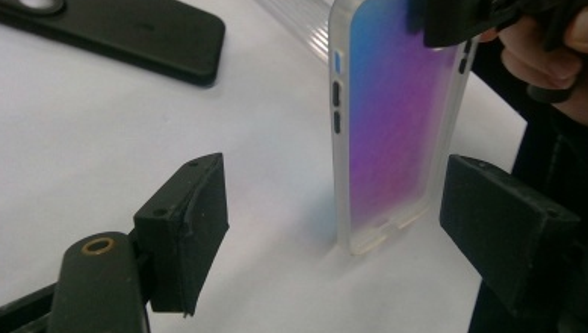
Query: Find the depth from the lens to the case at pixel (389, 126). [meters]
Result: ~0.151 m
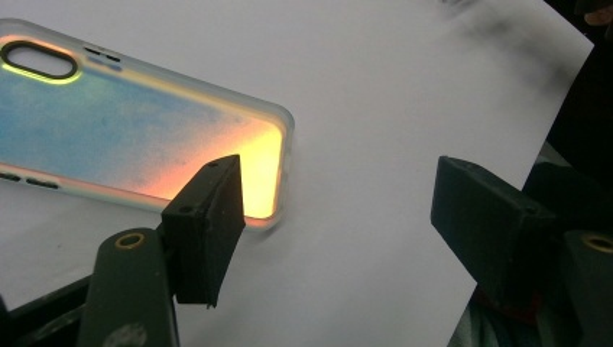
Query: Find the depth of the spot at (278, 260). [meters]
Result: ~0.149 m
